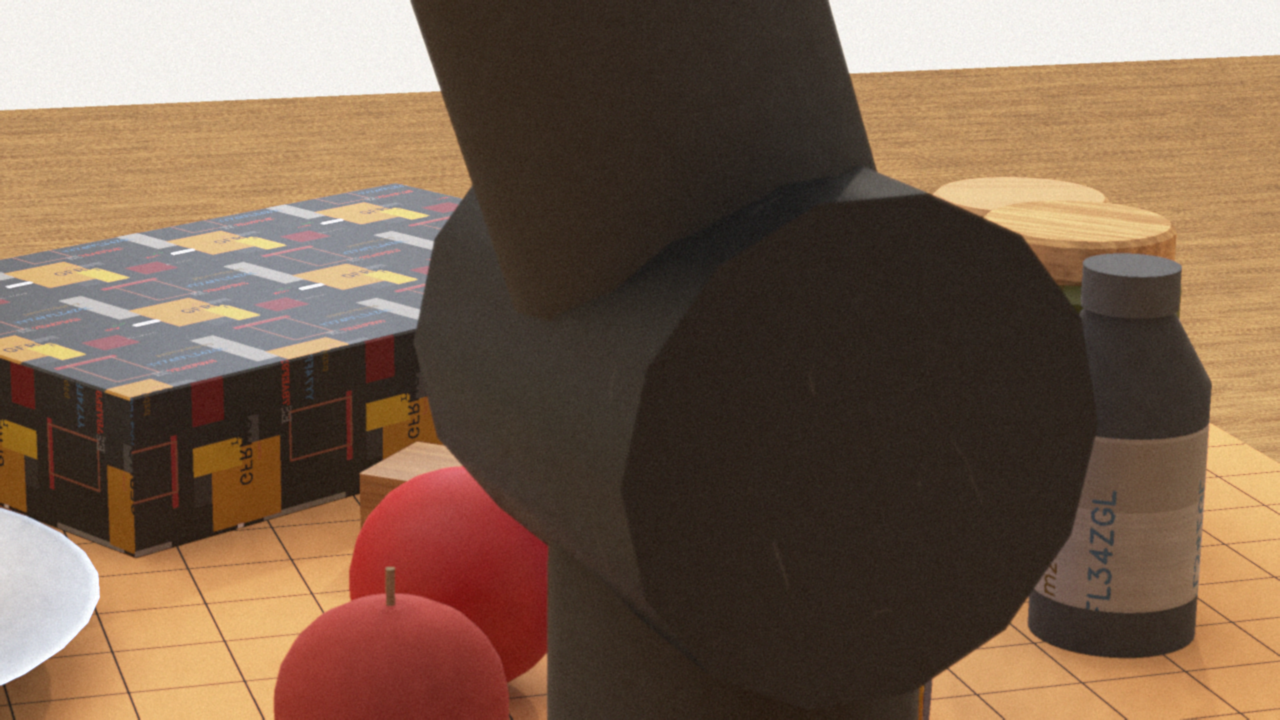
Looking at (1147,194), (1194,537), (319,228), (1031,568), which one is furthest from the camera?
(1147,194)

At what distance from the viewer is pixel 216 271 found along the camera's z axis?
3.775 ft

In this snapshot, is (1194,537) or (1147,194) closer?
(1194,537)

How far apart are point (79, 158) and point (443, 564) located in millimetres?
4361

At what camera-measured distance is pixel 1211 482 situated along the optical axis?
1.095 m

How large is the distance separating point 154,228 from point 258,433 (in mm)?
3637

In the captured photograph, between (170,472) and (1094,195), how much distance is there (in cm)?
35.0

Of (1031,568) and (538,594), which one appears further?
(538,594)

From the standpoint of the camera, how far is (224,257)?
117.3 cm

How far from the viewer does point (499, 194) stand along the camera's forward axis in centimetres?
57.6

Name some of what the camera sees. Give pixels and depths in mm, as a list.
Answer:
- bottle (1134, 474): 907 mm

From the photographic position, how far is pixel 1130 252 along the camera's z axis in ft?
3.175

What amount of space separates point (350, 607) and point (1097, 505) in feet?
0.811

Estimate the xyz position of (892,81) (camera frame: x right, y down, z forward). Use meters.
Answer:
(0.500, -0.551, 5.919)

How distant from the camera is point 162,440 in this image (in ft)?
3.270

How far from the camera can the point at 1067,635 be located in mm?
927

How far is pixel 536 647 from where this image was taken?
2.853 feet

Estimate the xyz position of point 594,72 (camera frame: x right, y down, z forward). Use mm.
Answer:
(-8, -53, 549)
